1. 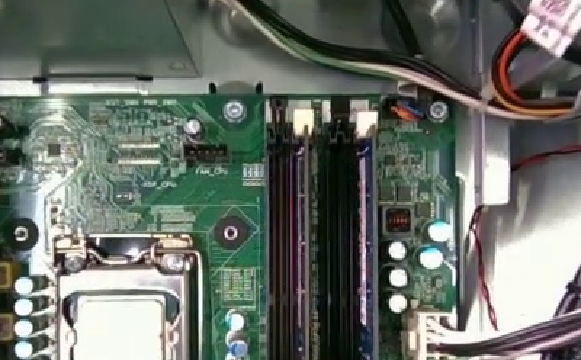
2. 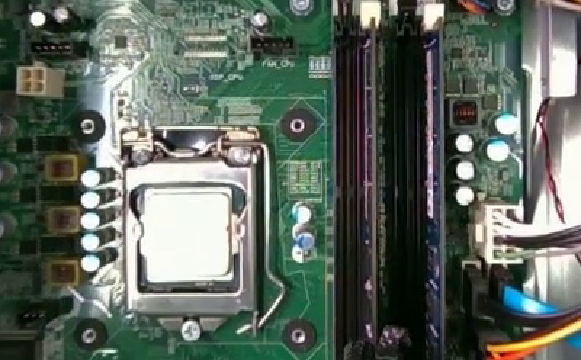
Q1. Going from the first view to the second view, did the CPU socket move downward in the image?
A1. no

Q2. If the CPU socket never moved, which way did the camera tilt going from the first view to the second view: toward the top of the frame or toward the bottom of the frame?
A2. toward the bottom of the frame

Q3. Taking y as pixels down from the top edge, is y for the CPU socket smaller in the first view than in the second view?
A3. no

